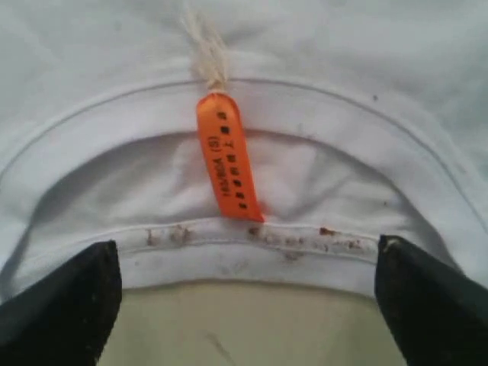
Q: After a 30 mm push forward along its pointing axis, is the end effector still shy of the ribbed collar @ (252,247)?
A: nope
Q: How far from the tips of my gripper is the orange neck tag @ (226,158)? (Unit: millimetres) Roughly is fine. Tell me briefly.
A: roughly 35 mm
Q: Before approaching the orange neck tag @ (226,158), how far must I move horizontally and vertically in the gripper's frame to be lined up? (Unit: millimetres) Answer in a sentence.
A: It's 7 mm left and 32 mm up in the gripper's frame.
